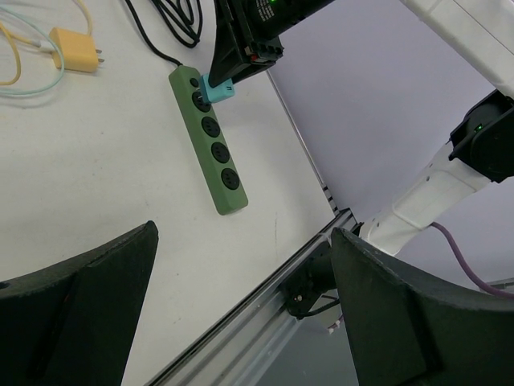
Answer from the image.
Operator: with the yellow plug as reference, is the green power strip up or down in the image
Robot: down
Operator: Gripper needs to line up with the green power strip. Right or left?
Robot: left
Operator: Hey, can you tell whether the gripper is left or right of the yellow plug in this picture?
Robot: right
